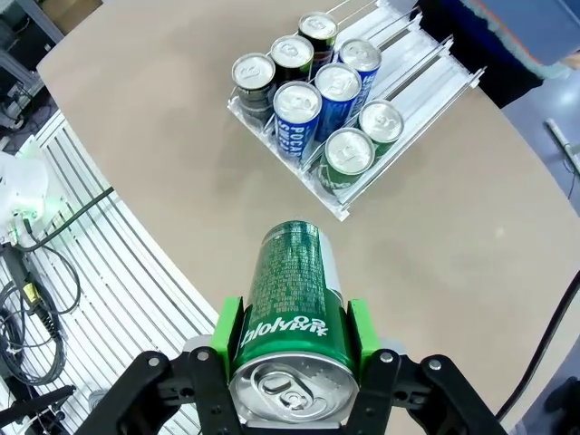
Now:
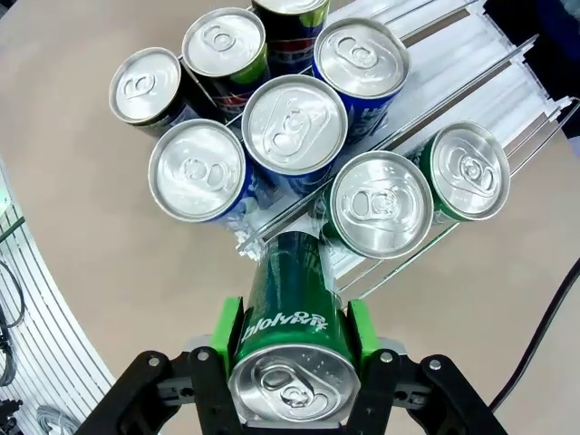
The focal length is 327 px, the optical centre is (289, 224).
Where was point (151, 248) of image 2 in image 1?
[232, 189]
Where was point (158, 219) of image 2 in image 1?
[235, 169]
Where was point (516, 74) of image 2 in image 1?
[444, 63]
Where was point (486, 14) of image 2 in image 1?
[421, 29]
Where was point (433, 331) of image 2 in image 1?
[424, 219]
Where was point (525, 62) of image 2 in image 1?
[450, 55]
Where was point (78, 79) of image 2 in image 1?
[155, 87]
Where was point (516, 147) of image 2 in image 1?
[447, 106]
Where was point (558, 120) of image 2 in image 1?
[478, 85]
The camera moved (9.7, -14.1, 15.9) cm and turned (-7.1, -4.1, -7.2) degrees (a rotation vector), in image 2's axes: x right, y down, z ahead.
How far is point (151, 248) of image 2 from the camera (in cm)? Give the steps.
In image 1: (232, 189)
Lens distortion: too large to triangulate
Depth by eye: about 30.4 cm
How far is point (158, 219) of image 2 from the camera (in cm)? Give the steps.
In image 1: (235, 169)
Lens distortion: too large to triangulate
Depth by eye: about 30.4 cm
